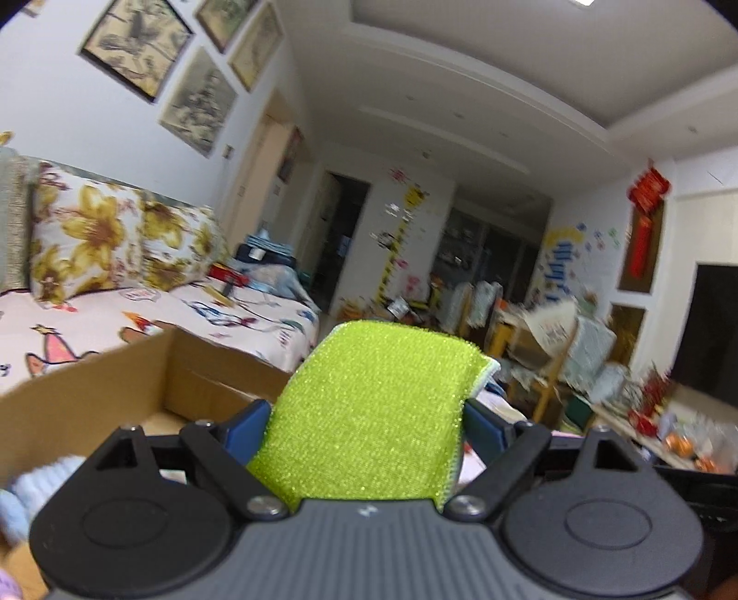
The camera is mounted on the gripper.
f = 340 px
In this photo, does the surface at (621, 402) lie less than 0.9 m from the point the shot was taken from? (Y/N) N
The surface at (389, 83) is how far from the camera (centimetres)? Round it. 210 cm
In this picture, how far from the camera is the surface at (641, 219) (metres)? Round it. 1.57 m
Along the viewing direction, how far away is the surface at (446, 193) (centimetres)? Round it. 382 cm
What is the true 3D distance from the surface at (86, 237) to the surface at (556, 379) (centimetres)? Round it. 212 cm
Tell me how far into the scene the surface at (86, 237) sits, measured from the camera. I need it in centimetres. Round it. 60 cm
